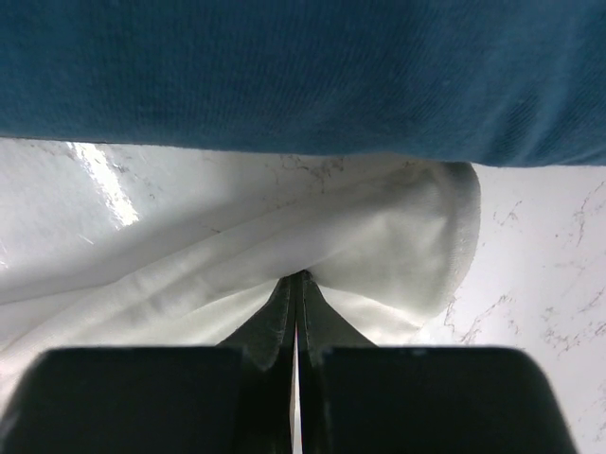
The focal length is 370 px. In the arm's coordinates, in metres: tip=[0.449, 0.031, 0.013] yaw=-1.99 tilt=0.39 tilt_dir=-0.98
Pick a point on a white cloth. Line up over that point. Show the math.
White cloth: pixel (385, 241)
Where the gripper would land: (295, 275)
Gap right in the picture ≈ 0.039 m
Gap up in the picture ≈ 0.010 m
Picture right, in the arm's axes = (cos(yaw), sin(yaw)) = (cos(-1.99), sin(-1.99)) = (-0.407, -0.913)
Picture up, in the arm's axes = (-sin(yaw), cos(yaw)) = (0.913, -0.407)
Move = gap right × picture right + gap up × picture up = 0.039 × (-0.407, -0.913) + 0.010 × (0.913, -0.407) = (-0.007, -0.040) m
Target = tip + move = (0.449, 0.031) + (-0.007, -0.040) = (0.442, -0.009) m
Length of the move = √((-0.007)² + (-0.040)²) = 0.041 m
Lined up before moving (within 0.02 m)? 0.041 ≥ 0.02, so no
